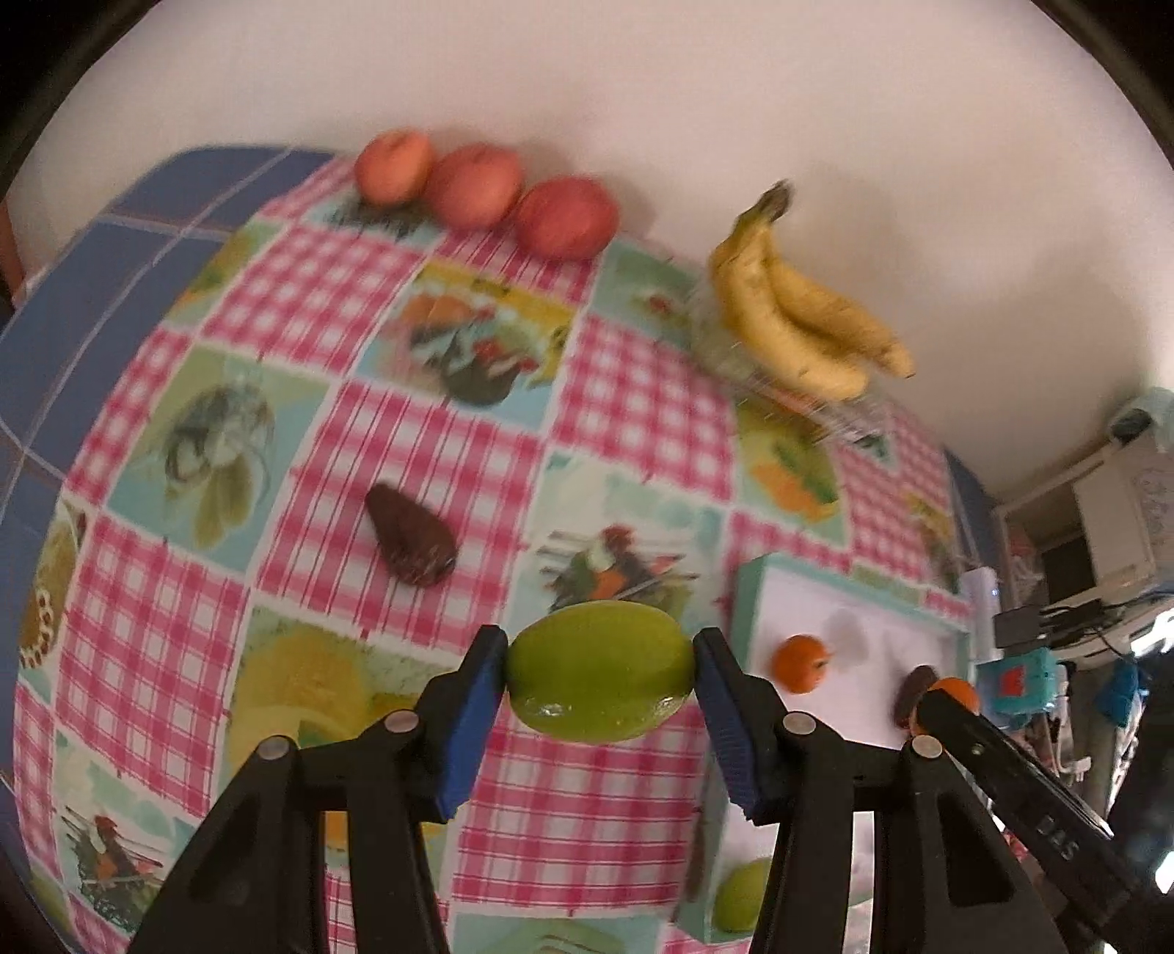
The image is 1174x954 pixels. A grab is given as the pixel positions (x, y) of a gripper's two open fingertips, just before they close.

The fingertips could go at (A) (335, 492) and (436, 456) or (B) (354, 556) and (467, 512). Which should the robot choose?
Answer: B

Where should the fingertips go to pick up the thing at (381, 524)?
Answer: [[358, 556], [462, 511]]

